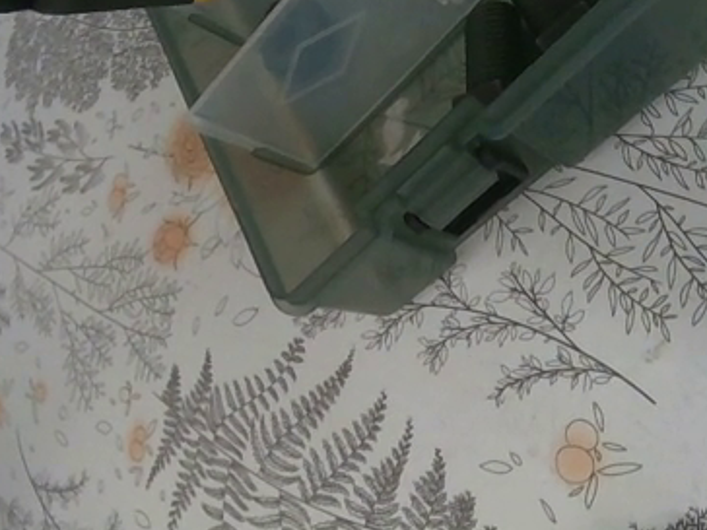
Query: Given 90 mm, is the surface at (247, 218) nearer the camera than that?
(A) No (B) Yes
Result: (A) No
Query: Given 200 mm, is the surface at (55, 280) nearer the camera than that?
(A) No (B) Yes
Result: (A) No
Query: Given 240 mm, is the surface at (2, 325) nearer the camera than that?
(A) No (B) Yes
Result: (A) No
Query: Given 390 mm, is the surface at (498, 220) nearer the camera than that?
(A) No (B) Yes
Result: (B) Yes
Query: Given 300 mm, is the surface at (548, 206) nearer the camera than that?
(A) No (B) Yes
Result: (B) Yes
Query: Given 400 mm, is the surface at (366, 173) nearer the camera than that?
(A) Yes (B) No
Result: (A) Yes
